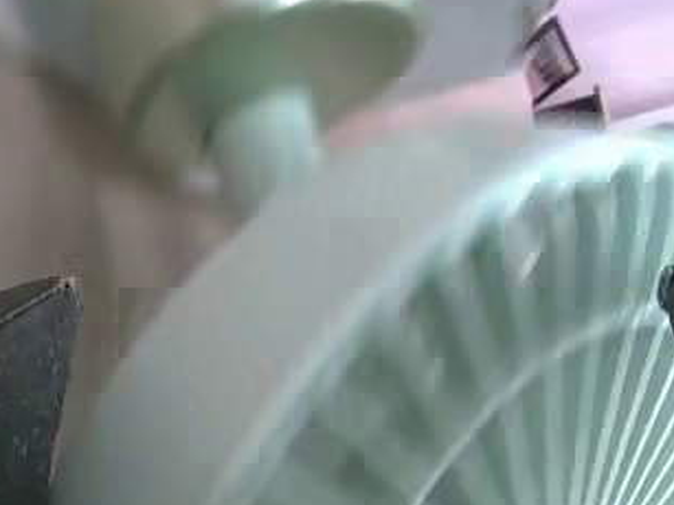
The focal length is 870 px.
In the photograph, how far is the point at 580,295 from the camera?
0.099 meters

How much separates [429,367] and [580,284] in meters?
0.026

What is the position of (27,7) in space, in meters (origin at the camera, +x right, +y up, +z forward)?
(-0.056, 0.044, 0.154)

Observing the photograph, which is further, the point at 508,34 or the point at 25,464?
the point at 508,34

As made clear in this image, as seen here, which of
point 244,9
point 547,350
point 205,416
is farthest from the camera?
point 244,9

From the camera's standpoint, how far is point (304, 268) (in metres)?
0.082

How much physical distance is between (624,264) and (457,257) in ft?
0.107

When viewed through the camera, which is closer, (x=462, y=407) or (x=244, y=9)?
(x=462, y=407)

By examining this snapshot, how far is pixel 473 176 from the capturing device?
8.4cm

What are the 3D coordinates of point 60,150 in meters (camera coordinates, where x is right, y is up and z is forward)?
(-0.050, 0.019, 0.156)

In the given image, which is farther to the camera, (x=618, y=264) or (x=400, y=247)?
(x=618, y=264)

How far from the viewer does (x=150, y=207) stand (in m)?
0.180

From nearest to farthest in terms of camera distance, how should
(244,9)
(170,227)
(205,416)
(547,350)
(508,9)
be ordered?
1. (205,416)
2. (547,350)
3. (244,9)
4. (170,227)
5. (508,9)

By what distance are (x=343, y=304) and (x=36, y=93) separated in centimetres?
10.0

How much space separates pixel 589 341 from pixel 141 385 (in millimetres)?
53

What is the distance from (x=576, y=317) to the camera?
3.94 inches

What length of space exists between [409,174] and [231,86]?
0.062 m

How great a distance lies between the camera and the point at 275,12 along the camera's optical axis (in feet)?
0.413

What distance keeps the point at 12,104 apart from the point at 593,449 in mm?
108

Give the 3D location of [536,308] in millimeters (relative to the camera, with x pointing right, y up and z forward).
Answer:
(22, -6, 94)

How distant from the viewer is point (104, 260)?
162 mm

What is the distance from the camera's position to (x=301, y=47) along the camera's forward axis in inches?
5.39

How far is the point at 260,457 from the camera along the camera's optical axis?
2.79 inches
